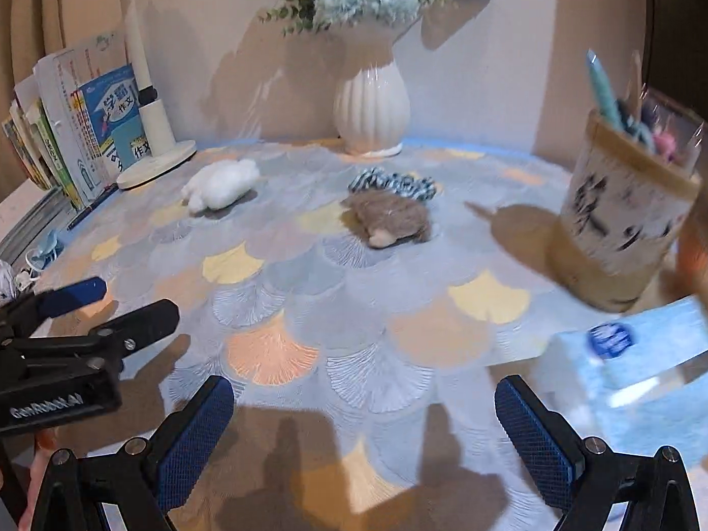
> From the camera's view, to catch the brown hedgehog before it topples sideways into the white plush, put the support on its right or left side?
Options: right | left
left
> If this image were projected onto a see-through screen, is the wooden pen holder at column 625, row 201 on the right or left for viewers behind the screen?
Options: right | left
left
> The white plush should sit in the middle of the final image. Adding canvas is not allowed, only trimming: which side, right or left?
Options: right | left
right
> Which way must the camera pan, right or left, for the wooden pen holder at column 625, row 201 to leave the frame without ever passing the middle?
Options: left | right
left
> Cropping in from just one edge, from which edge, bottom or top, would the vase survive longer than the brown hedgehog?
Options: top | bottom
bottom
